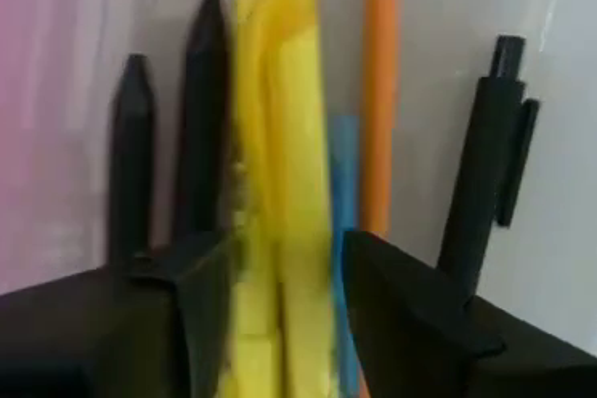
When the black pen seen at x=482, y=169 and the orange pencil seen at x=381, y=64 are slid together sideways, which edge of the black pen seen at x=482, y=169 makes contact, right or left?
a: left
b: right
a: left
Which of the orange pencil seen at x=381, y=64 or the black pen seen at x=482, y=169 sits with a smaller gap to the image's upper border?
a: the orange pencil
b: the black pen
a: the orange pencil
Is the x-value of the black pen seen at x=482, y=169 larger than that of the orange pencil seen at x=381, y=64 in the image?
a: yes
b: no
a: yes
